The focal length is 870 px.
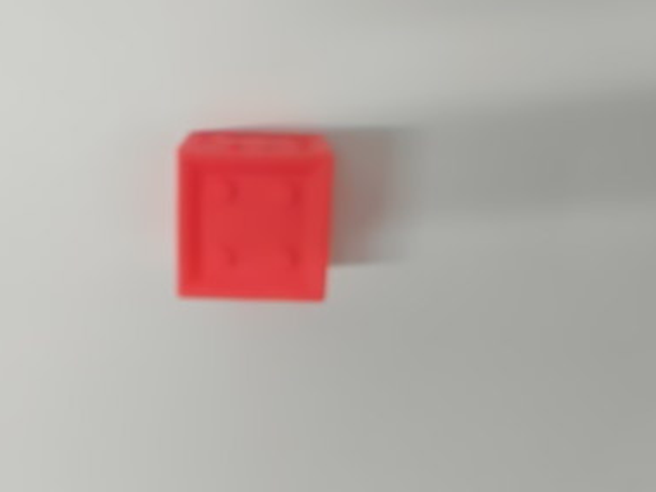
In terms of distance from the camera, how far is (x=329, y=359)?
0.37 metres

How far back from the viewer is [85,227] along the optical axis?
35.2 centimetres

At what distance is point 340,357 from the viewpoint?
0.37 metres

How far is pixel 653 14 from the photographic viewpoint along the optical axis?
34.7 centimetres

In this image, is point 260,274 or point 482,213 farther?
point 482,213

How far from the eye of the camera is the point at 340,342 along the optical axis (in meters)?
0.37

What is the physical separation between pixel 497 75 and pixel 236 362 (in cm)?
15.6

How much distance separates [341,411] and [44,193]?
0.509 feet

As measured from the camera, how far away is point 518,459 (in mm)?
388

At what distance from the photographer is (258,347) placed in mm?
369

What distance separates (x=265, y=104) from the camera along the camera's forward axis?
34.6 cm

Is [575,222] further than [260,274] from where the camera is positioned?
Yes

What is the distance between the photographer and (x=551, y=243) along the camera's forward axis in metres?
0.37

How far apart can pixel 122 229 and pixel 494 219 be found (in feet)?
0.50

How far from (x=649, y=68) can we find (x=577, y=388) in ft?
0.43

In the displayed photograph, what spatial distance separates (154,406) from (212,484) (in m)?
0.04

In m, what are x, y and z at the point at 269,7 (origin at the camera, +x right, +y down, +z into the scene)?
(-0.023, -0.090, 0.338)

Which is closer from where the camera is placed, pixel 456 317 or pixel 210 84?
pixel 210 84

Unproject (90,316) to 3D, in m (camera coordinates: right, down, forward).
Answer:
(-0.100, 0.029, 0.361)

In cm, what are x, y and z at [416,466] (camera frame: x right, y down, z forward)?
(3.9, 9.7, 38.6)

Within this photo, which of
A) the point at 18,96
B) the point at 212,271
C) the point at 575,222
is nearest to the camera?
the point at 212,271

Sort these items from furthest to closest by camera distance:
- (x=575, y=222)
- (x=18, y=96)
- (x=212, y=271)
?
(x=575, y=222)
(x=18, y=96)
(x=212, y=271)

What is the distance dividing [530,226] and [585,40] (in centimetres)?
7.3
